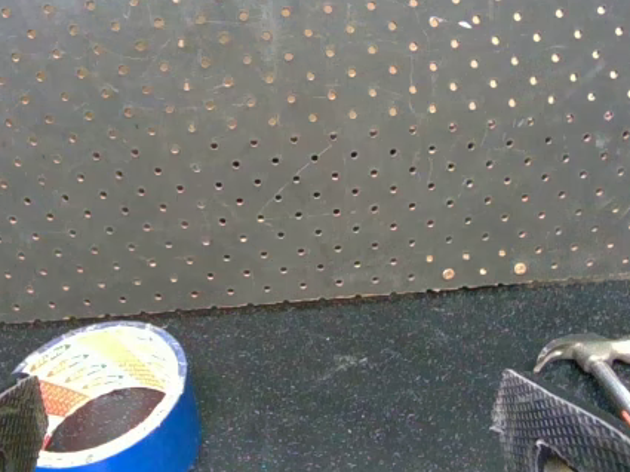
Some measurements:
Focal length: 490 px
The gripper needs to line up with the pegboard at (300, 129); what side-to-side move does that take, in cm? right: 1.4 centimetres
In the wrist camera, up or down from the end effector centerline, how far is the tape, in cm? down: 14.5 centimetres
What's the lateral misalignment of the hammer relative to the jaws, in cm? right: 18.2 centimetres
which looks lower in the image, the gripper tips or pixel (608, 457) pixel (608, 457)
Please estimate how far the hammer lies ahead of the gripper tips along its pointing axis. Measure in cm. approximately 14.0 centimetres
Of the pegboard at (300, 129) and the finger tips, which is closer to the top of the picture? the pegboard at (300, 129)
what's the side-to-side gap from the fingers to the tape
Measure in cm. left: 7.7 centimetres
